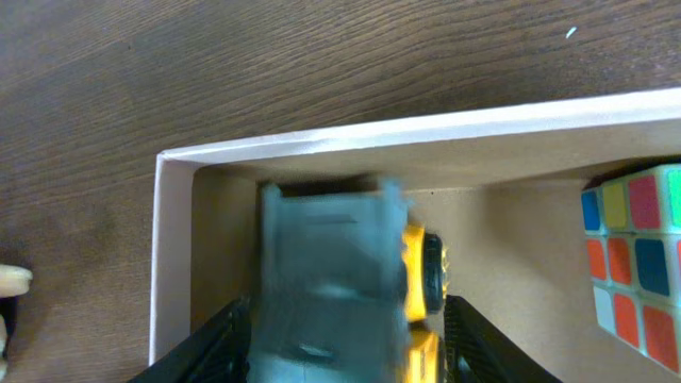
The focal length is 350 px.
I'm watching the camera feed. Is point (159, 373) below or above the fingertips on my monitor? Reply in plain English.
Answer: In the image, point (159, 373) is below the fingertips.
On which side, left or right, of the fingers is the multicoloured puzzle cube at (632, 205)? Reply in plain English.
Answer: Aligning the TCP with the multicoloured puzzle cube at (632, 205) requires a shift to the right.
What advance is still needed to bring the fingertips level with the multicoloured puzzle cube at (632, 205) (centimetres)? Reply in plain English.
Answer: The multicoloured puzzle cube at (632, 205) lies ahead of the gripper tips, along the gripper axis, by 2.4 cm.
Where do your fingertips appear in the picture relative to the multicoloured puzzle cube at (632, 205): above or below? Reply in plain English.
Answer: In the picture, the fingertips are below the multicoloured puzzle cube at (632, 205).
